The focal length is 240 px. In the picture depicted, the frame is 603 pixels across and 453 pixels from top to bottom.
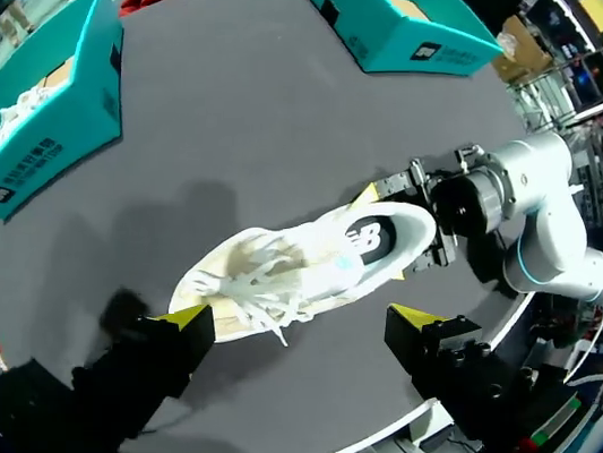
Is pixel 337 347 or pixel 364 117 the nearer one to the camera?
pixel 337 347

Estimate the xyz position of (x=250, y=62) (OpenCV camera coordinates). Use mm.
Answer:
(-81, -249, 298)

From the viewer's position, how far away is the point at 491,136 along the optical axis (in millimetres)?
405

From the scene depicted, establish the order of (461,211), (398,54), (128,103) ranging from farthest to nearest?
(398,54) > (128,103) > (461,211)

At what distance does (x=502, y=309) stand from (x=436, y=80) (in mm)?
534

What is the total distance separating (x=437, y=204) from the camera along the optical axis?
0.783 feet

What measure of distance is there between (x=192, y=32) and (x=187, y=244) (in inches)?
14.21

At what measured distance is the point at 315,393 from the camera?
28.5 cm

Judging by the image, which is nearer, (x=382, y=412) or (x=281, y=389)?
(x=281, y=389)

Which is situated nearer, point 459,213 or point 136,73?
point 459,213

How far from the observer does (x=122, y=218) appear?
0.819 ft

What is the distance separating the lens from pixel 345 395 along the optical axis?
0.294m

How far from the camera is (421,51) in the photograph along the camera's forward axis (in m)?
0.289

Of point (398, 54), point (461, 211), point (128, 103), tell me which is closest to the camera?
point (461, 211)

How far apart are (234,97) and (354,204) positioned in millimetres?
219

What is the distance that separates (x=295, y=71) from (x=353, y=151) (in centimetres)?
15.5

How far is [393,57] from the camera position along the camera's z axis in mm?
300

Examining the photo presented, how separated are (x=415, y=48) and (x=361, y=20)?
9.9 cm

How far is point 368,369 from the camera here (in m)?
0.304

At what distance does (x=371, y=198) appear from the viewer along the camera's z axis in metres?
0.258

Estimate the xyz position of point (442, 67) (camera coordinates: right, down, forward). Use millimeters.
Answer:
(291, -332, 352)

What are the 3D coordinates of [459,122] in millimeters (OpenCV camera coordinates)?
(322, -212, 378)

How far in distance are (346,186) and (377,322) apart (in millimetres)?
196
